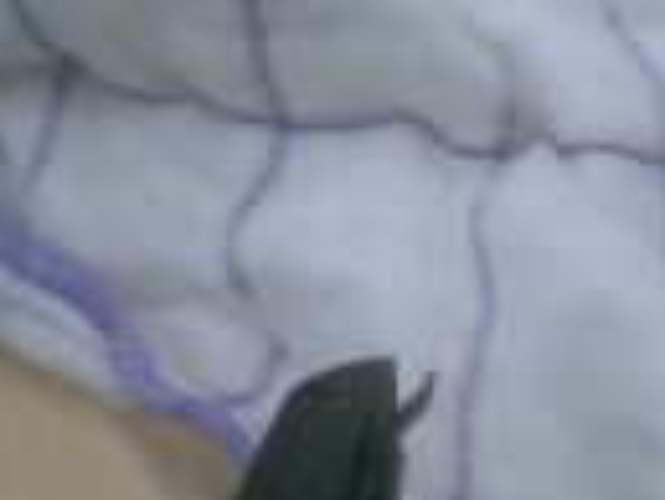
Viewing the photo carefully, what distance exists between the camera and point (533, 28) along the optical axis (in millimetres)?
216

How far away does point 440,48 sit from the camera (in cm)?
20.7

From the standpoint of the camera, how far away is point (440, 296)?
0.185 meters

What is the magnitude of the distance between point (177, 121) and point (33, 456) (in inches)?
2.66

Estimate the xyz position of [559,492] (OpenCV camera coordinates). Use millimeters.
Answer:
(34, 36, 164)

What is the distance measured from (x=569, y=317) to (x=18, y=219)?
4.06 inches

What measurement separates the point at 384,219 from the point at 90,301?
5.3cm

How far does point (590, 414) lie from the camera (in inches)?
6.65

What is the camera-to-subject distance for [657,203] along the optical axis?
188 mm

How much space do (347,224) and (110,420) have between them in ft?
0.169

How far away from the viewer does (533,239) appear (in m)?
0.187

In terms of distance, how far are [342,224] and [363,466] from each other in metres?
0.115

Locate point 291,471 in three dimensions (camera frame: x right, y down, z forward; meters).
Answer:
(-0.003, 0.016, 0.082)

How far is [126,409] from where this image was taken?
19.1cm

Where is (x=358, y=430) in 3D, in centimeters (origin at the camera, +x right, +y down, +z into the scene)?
(0.2, 1.4, 8.7)

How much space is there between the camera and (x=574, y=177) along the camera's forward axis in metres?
0.195

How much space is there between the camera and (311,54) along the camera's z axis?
212 millimetres
